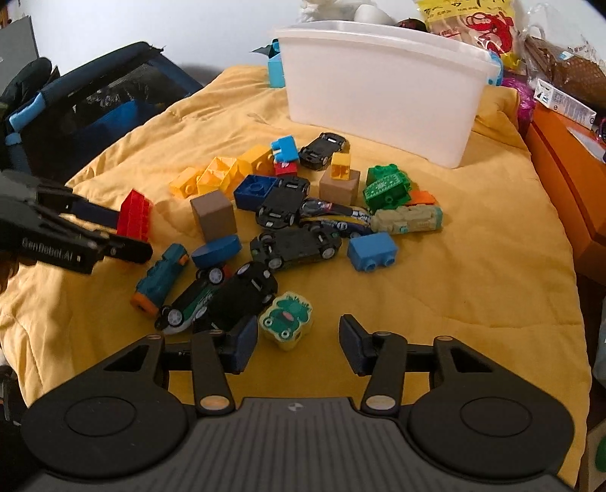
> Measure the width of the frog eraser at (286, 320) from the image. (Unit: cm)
Approx. 3.2cm.
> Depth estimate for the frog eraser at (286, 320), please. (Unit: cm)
Approx. 16.1cm.
